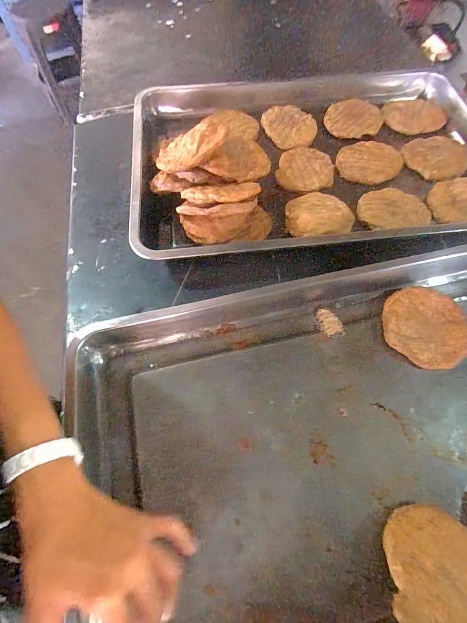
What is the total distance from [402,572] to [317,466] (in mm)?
106

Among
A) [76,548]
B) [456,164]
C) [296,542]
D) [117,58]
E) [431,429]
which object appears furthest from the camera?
[117,58]

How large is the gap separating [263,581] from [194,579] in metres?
0.065

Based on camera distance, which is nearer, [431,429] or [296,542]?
[296,542]

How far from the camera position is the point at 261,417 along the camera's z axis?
367mm

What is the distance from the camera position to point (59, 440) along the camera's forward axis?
0.886 feet

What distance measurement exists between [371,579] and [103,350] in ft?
1.190

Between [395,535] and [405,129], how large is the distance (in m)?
0.629

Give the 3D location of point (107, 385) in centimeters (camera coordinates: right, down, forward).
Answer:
(-15.0, 8.8, 37.9)

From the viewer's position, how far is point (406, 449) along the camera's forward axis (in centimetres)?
35.0

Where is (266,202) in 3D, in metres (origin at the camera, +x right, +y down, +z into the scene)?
(0.053, -0.176, 0.515)

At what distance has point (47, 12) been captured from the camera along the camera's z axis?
166.8cm

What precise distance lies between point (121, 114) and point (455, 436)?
0.766 m

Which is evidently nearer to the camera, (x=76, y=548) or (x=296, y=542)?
(x=76, y=548)

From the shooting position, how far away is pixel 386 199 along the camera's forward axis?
0.493 metres

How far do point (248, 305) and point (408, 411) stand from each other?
8.78 inches

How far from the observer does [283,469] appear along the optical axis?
0.341m

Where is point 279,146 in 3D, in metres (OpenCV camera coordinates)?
(0.081, -0.295, 0.568)

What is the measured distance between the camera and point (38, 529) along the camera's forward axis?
0.748ft

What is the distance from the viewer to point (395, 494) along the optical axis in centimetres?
32.9

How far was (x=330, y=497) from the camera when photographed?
1.080 feet

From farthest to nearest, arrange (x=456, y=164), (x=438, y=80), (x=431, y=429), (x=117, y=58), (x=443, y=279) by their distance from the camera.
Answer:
(x=117, y=58) → (x=438, y=80) → (x=456, y=164) → (x=443, y=279) → (x=431, y=429)

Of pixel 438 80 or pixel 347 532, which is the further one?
pixel 438 80
